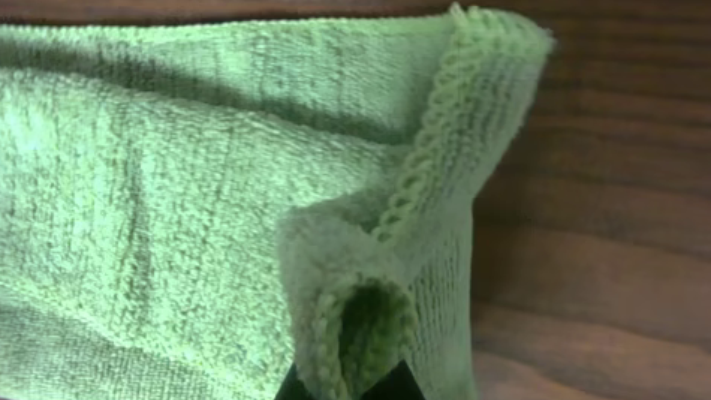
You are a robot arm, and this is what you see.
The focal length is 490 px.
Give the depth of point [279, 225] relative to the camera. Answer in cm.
It's 13.7 centimeters away.
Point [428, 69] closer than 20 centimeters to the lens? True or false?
true
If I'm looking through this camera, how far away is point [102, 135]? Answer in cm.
About 14.1 centimeters.
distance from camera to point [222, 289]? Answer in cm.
14.5 centimeters from the camera.
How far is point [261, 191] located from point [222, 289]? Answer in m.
Around 0.033 meters.
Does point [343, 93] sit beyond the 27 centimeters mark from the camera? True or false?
false
